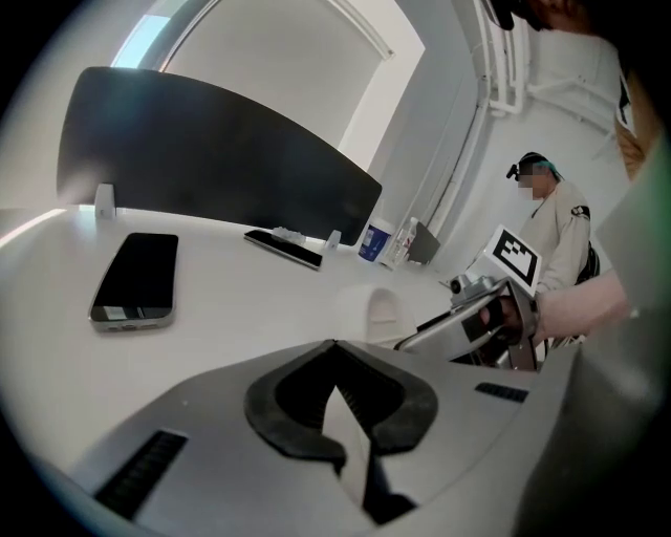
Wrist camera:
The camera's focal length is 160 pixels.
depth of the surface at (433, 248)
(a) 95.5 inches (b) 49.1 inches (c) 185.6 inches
(b) 49.1 inches
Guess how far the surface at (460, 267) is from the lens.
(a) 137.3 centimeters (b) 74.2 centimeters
(a) 137.3 centimeters
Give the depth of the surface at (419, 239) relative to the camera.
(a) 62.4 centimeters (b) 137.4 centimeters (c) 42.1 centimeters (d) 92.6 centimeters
(d) 92.6 centimeters
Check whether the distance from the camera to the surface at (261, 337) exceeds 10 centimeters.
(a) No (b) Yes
(b) Yes
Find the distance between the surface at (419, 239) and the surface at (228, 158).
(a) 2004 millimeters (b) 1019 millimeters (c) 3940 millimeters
(b) 1019 millimeters
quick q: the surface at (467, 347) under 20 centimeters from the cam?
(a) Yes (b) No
(a) Yes
